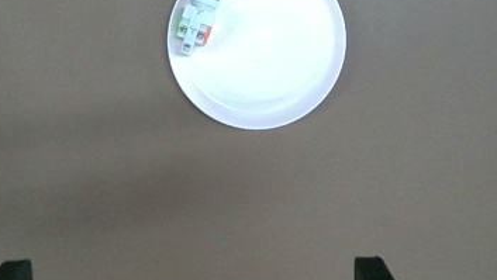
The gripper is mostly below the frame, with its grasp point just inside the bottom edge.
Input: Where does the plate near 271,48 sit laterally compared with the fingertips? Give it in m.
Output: Right 0.058 meters.
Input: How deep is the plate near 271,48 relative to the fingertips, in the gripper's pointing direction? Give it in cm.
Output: 42.2 centimeters.
